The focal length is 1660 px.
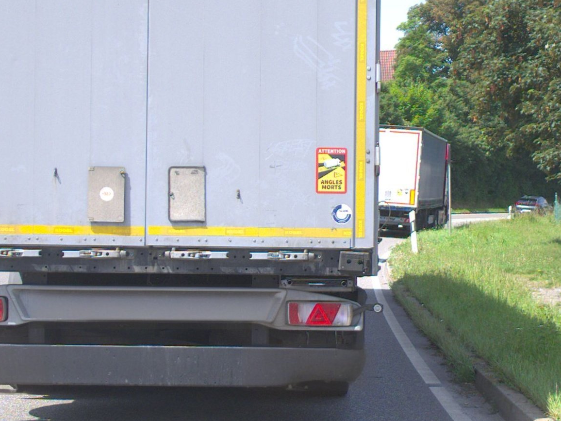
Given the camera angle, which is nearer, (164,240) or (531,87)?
(164,240)

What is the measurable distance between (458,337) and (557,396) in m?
4.74

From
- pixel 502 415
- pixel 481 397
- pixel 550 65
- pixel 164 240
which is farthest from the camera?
pixel 550 65

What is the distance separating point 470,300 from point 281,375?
10.5 meters

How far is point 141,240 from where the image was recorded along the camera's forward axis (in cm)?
902

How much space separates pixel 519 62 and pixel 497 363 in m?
30.7

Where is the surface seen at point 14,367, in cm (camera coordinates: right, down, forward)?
(-147, 87, 920)

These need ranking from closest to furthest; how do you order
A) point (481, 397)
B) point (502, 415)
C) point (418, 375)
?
point (502, 415) < point (481, 397) < point (418, 375)

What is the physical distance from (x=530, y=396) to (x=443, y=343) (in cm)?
543

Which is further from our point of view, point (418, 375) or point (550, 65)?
point (550, 65)

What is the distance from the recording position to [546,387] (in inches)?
422

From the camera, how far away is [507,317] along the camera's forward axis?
16.9 metres

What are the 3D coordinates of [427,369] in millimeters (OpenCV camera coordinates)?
(1247, 1337, 14137)

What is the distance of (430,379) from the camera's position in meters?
13.3

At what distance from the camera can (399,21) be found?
9.04 meters

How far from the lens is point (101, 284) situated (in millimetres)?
11533

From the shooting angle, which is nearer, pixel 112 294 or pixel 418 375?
pixel 112 294

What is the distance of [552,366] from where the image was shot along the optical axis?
39.9 feet

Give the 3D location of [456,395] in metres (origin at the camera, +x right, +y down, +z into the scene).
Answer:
(1.29, 1.36, 12.28)

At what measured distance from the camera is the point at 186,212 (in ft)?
30.4

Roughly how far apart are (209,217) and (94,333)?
39.8 inches

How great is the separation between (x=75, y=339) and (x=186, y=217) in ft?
4.07

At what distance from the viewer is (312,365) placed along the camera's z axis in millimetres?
9144
